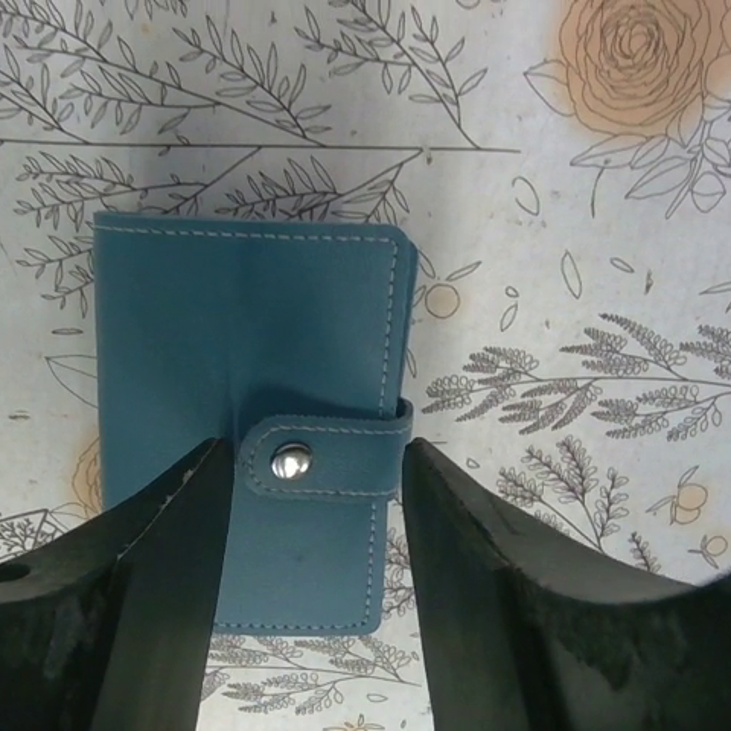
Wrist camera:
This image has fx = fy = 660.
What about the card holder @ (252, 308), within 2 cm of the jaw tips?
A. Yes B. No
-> B
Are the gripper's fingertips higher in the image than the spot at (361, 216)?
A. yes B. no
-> B
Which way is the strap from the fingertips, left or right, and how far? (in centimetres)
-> 0.9 cm right
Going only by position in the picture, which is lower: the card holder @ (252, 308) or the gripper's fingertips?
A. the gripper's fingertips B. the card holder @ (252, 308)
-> A
